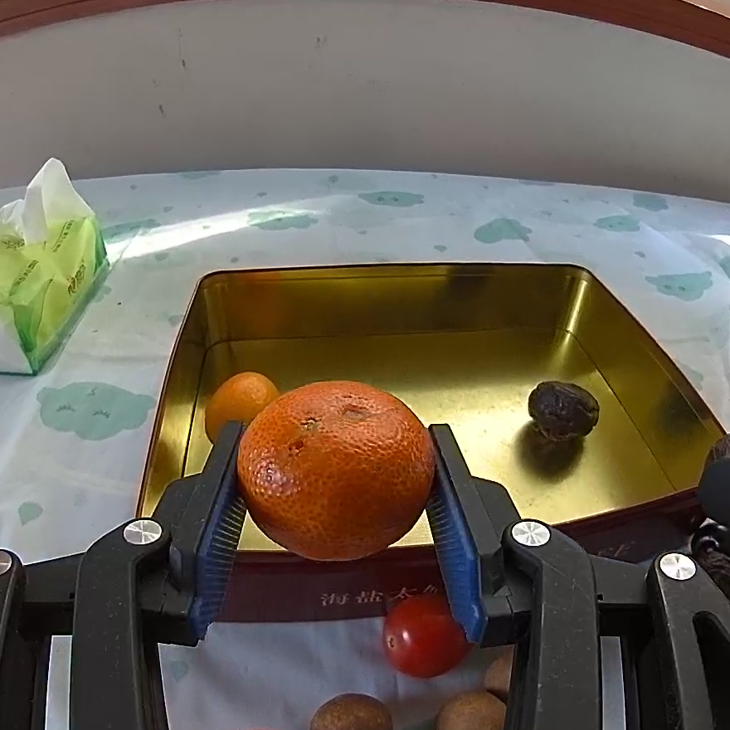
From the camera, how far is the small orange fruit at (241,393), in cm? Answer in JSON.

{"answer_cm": 22.1}

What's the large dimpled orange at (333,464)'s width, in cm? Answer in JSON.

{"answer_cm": 3.9}

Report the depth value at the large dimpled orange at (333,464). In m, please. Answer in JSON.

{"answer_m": 0.090}

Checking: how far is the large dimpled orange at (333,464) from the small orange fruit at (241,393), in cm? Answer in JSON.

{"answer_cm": 13.7}

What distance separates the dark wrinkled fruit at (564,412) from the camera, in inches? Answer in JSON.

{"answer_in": 8.7}

